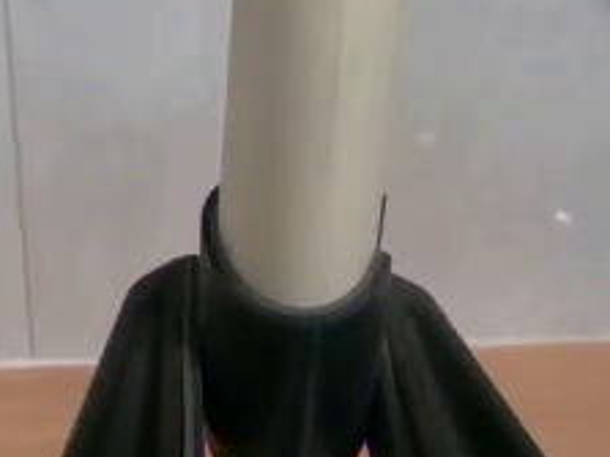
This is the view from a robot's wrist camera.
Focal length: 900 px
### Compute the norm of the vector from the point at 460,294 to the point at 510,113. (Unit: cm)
16.5

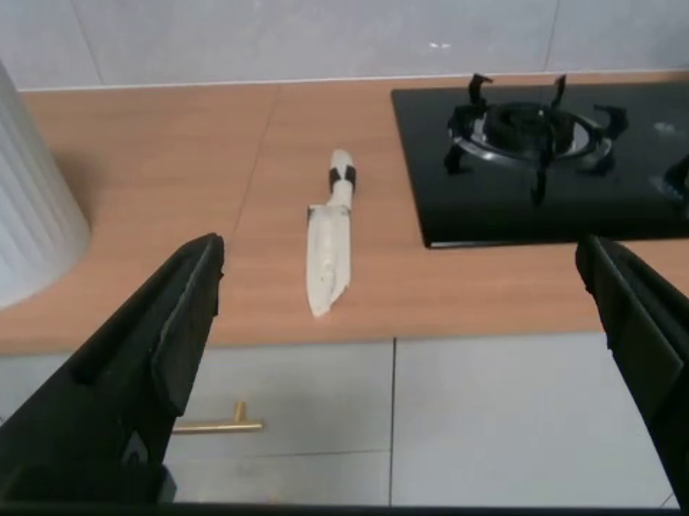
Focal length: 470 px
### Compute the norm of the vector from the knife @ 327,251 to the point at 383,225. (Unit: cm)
7.3

